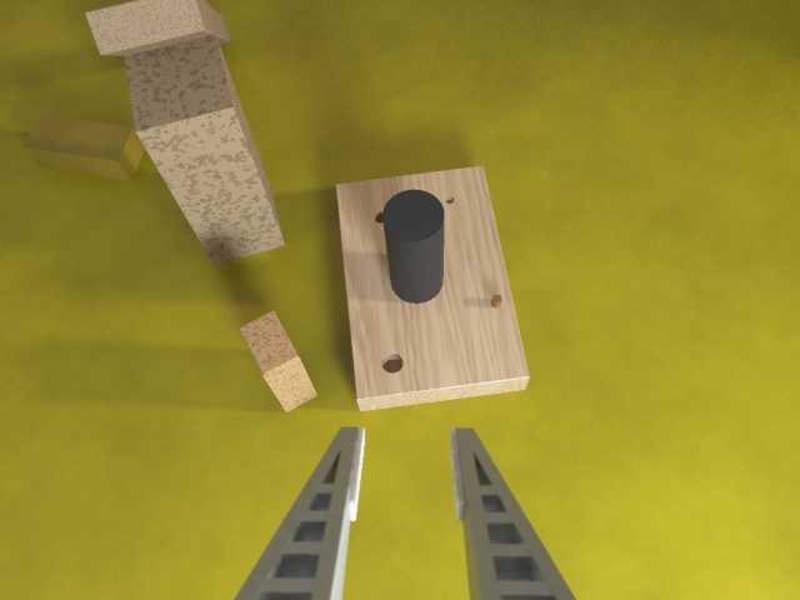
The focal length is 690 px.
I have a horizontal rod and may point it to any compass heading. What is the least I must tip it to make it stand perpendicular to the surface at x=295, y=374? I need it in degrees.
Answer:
0
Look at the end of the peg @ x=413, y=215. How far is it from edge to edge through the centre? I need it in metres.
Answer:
0.03
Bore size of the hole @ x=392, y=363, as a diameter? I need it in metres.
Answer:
0.01
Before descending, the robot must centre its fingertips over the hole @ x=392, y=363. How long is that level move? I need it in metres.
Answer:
0.10
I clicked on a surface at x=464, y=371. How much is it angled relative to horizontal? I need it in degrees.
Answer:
0
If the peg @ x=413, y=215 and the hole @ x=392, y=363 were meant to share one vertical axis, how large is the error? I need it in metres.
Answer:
0.05
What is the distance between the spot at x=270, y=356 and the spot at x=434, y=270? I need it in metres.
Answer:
0.10
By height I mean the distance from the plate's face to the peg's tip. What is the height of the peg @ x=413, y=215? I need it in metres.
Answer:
0.07
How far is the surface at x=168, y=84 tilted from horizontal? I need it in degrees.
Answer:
0
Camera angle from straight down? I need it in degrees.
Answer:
27
